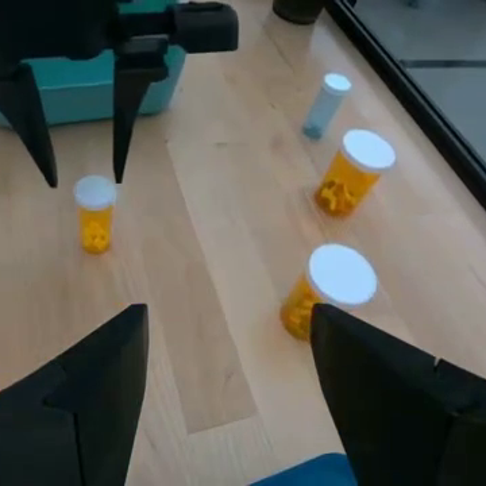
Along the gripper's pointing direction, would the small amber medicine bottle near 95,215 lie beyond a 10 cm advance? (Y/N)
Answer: Y
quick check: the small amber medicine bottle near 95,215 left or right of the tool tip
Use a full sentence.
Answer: Measured against the claw, the small amber medicine bottle near 95,215 lies left.
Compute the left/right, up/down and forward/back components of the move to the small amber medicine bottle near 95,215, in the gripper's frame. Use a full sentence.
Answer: In the gripper's frame, the offset from the fingertips to the small amber medicine bottle near 95,215 is 7.3 cm left, 2.9 cm down and 18.7 cm forward.
